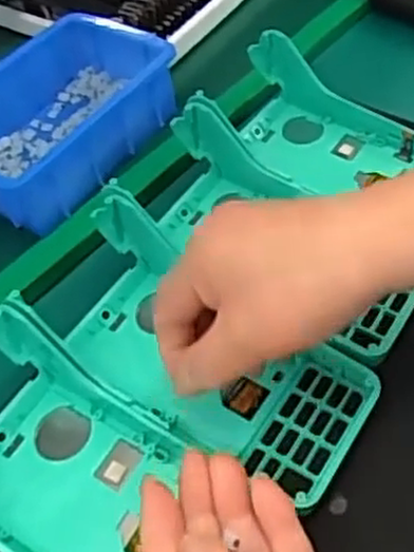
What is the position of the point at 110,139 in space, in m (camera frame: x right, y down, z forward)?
(-0.059, -0.083, 0.465)

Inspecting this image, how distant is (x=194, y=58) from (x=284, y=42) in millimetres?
105

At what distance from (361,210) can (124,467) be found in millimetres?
167

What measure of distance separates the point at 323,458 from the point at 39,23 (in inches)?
15.55

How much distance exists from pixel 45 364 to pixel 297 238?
0.161 metres

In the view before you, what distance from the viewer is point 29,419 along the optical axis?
1.296 ft

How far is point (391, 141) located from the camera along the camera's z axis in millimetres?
461

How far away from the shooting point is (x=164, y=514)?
12.39 inches

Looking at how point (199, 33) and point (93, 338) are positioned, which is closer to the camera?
point (93, 338)

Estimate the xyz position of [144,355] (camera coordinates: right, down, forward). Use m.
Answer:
(-0.032, 0.039, 0.410)

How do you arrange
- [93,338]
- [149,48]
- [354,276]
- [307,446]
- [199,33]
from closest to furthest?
[354,276]
[307,446]
[93,338]
[149,48]
[199,33]

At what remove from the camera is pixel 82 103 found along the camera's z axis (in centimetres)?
52.4

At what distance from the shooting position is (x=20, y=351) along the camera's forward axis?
394 millimetres

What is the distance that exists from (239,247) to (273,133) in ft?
0.666

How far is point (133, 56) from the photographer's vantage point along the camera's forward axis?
1.624ft

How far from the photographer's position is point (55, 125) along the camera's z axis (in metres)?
0.515

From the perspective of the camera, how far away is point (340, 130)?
478 mm

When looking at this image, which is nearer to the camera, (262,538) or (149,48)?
(262,538)

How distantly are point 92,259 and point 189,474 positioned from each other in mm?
161

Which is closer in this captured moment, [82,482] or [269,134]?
[82,482]

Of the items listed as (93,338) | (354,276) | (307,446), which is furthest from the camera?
(93,338)

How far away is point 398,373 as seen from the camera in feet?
1.234

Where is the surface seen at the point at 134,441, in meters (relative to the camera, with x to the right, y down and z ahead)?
(-0.033, 0.075, 0.377)
